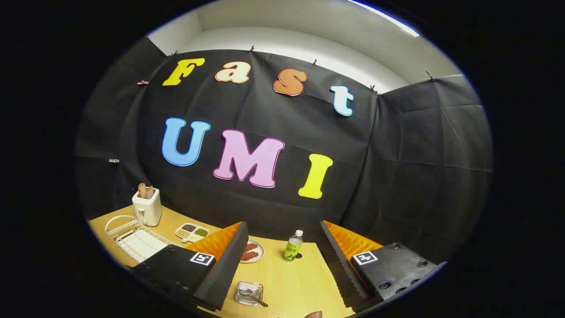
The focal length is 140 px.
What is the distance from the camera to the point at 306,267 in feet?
1.581

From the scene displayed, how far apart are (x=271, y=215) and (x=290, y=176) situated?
288 mm

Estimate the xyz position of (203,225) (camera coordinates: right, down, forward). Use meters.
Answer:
(-0.462, 0.384, 0.645)

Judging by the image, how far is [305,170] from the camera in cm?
84.3

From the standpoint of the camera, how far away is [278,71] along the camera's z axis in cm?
75.9

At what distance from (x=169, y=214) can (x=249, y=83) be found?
3.373 feet

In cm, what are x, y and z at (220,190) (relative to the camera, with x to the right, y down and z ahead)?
(-37.0, 16.5, 74.1)

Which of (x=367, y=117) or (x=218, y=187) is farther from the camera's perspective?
(x=367, y=117)

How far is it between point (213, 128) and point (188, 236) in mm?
662

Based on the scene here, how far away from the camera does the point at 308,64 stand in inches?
31.16

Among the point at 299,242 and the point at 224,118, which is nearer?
the point at 299,242

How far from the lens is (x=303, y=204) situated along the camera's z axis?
846 millimetres

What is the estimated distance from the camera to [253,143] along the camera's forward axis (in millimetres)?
771

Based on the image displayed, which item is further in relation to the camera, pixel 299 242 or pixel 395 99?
pixel 395 99

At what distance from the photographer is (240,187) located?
30.06 inches

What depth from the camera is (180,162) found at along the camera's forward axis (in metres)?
0.683

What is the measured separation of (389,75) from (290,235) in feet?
6.535

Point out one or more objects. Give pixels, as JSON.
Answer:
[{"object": "toaster", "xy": [147, 206]}, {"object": "clear basket", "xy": [248, 293]}, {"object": "tabletop", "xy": [291, 282]}]
